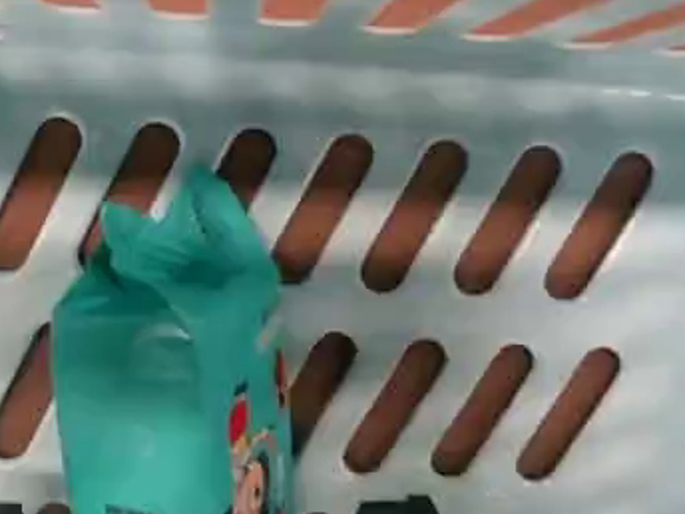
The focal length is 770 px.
Which lies at a shorter distance from the camera: the potato chips located at (170, 445) or pixel (16, 339)? Format: JSON
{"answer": "potato chips located at (170, 445)"}
Which lies at a shorter distance from the camera: pixel (576, 140) or pixel (158, 493)? Format: JSON
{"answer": "pixel (158, 493)"}
Which lies at a shorter distance from the camera: pixel (584, 473) or pixel (279, 439)? Format: JSON
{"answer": "pixel (279, 439)"}
Which lies at a shorter distance from the camera: pixel (343, 289) or pixel (110, 265)? Format: JSON
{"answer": "pixel (110, 265)"}
